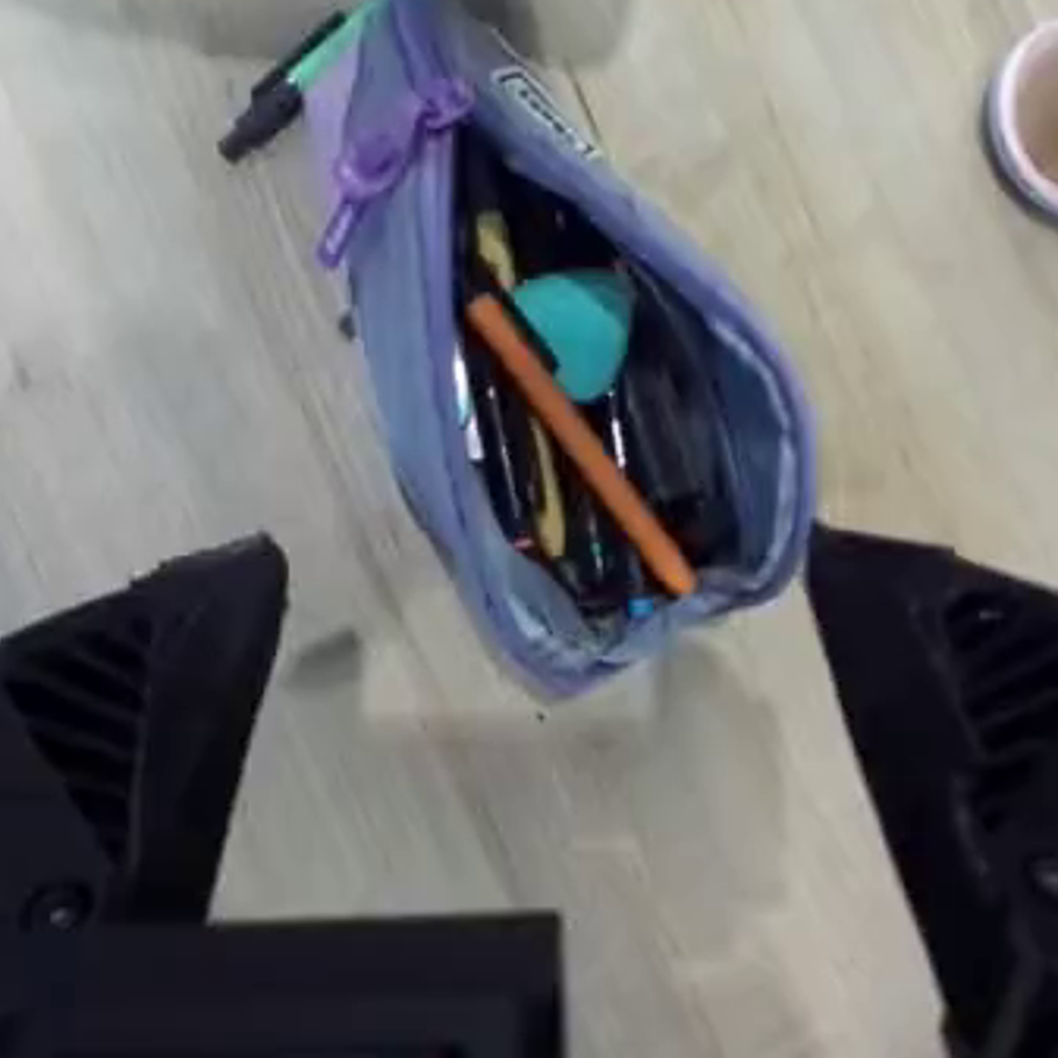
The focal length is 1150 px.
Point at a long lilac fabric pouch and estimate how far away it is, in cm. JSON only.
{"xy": [434, 83], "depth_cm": 30.0}
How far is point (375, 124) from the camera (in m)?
0.305
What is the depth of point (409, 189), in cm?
30.0
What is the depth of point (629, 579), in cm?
36.4
